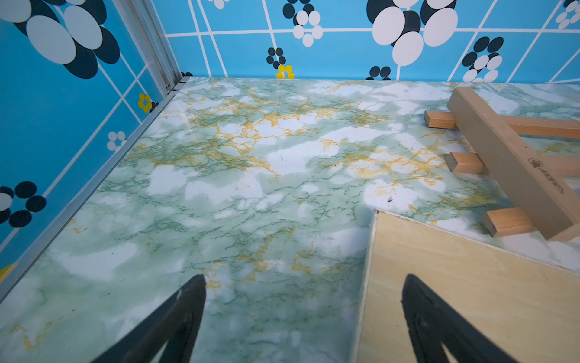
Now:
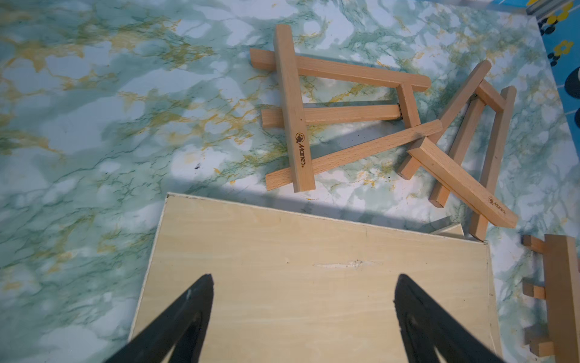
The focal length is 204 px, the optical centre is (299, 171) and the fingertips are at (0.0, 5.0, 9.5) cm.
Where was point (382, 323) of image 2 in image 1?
out of view
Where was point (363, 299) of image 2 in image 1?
out of view
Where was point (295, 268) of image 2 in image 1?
out of view
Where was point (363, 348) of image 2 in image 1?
out of view
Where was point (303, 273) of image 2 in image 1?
out of view
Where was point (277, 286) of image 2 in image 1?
out of view
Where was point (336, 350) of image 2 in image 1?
out of view
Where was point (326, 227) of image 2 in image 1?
out of view
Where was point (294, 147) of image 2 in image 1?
[534, 172]
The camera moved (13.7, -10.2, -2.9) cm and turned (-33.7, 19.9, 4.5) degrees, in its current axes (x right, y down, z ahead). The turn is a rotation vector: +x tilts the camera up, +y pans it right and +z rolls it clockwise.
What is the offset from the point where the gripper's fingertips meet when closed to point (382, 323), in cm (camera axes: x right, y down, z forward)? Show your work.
Match in image 1: out of view, so can't triangulate
Depth by eye: about 26.7 cm
Right of the camera: about 10.9 cm
Down from the camera: about 18.8 cm
From the fingertips = (right, down, depth) - fingertips = (10.9, 18.8, 26.7) - (0.0, 5.0, 9.5) = (10.9, 13.8, 17.2) cm
Between the fingers? no
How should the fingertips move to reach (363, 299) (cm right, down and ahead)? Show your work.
Match in image 1: out of view, so can't triangulate
Depth by eye: about 26.3 cm
Right of the camera: about 8.3 cm
Down from the camera: about 15.6 cm
From the fingertips = (right, down, depth) - fingertips = (8.3, 15.6, 26.3) - (0.0, 5.0, 9.5) = (8.3, 10.6, 16.8) cm
Between the fingers? no
